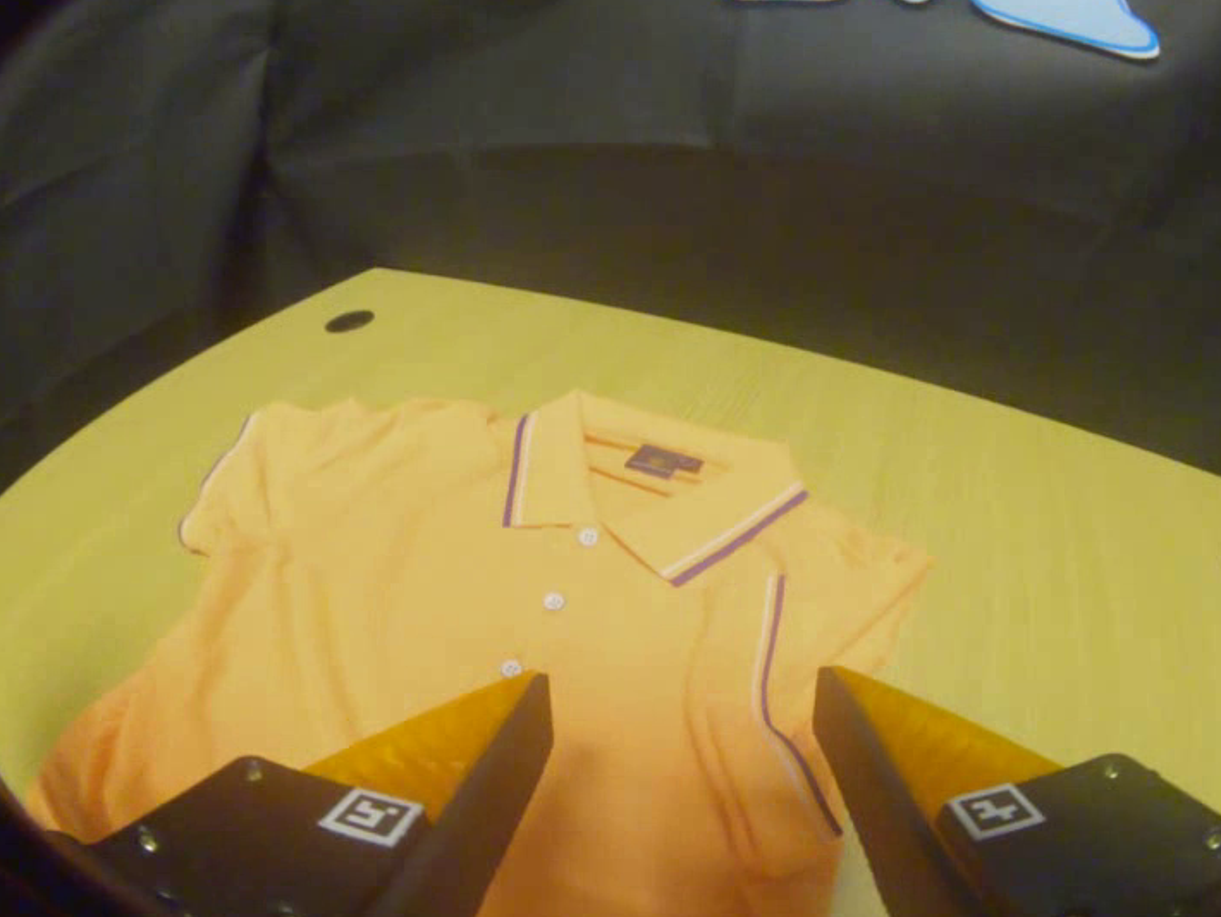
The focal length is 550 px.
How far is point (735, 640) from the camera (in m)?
0.211
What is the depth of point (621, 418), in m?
0.342
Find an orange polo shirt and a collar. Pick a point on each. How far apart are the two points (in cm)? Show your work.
Orange polo shirt: pixel (446, 546), depth ≈ 25.0 cm
Collar: pixel (699, 523), depth ≈ 26.9 cm
Difference in the image plane ≈ 12.5 cm
Depth difference = 26.9 − 25.0 = 1.9 cm
Distance = √(difference in the image plane² + depth difference²) = √(12.5² + 1.9²) = 12.6 cm
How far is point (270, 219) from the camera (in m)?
0.603
